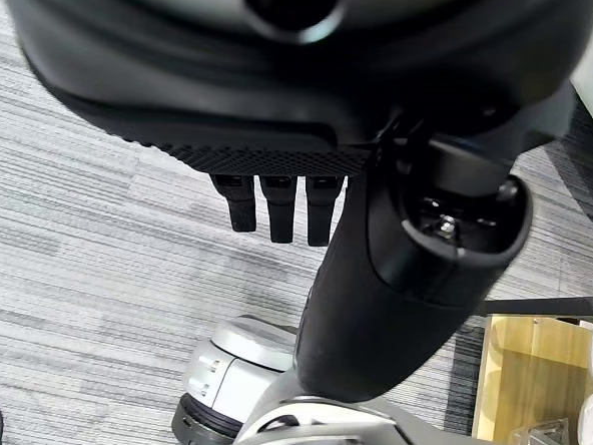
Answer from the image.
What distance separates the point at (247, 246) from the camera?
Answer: 53.1 centimeters
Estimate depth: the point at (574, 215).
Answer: 67.6 centimeters
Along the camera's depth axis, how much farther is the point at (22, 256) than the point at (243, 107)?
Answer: 41.7 centimeters
